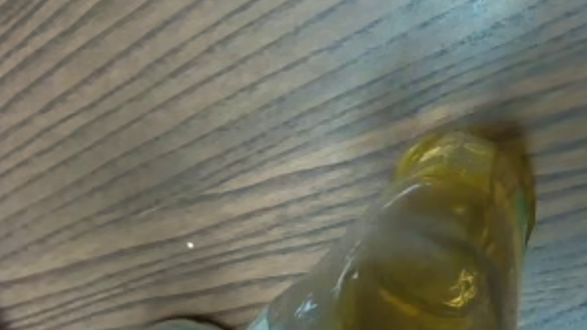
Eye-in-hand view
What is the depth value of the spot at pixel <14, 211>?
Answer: The camera is 27.6 centimeters from the spot at pixel <14, 211>.
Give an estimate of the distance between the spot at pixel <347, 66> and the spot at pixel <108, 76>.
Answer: I'd say 9.3 centimeters.
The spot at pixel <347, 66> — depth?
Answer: Close to 20.9 centimeters.
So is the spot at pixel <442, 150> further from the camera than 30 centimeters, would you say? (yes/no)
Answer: No.
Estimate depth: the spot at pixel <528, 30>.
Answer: 18.5 centimeters.
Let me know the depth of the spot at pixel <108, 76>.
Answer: Around 24.4 centimeters.
